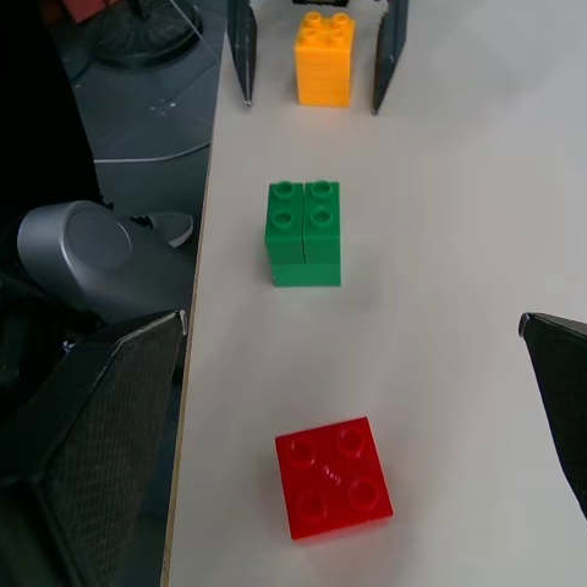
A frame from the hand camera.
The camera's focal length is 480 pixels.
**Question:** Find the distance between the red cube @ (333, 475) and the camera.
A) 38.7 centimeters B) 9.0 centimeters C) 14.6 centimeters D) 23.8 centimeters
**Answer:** C) 14.6 centimeters

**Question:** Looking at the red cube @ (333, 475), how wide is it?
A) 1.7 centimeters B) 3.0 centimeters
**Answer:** B) 3.0 centimeters

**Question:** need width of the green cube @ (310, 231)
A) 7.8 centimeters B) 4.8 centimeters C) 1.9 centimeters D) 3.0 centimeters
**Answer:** D) 3.0 centimeters

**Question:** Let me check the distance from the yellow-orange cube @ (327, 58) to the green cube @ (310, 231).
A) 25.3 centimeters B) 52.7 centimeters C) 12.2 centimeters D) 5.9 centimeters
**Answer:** C) 12.2 centimeters

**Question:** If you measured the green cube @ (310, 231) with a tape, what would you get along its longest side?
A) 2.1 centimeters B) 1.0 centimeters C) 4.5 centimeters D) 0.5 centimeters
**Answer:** C) 4.5 centimeters

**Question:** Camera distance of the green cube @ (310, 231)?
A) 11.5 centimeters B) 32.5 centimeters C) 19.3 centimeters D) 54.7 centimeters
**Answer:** C) 19.3 centimeters

